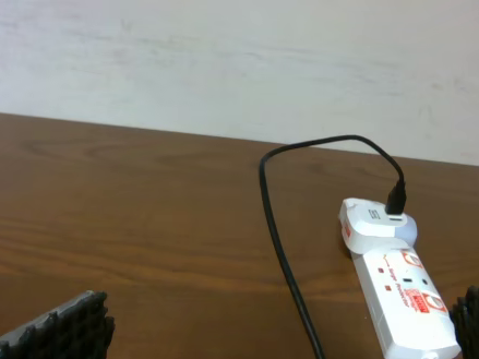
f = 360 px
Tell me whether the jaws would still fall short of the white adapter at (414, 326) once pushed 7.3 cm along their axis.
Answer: Yes.
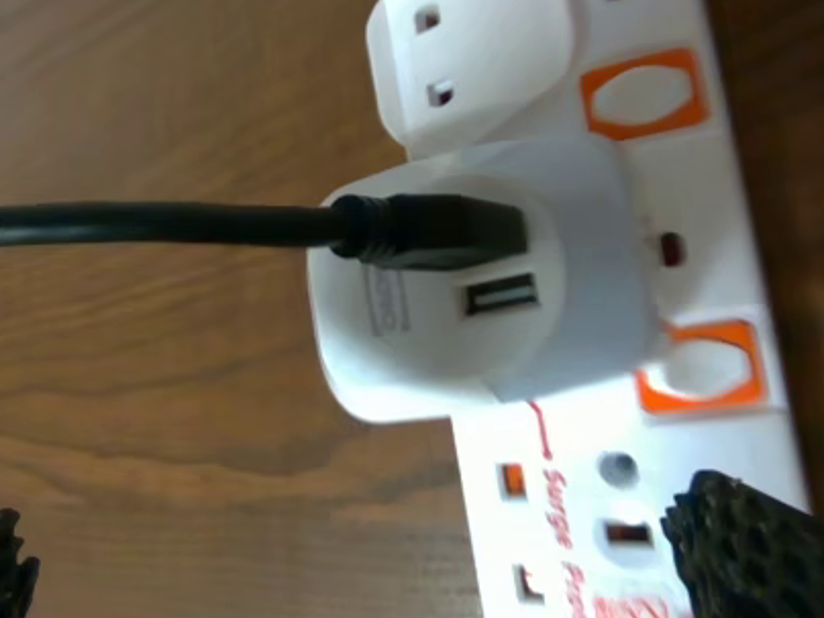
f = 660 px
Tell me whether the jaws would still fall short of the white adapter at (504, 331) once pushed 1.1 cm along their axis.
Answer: Yes.
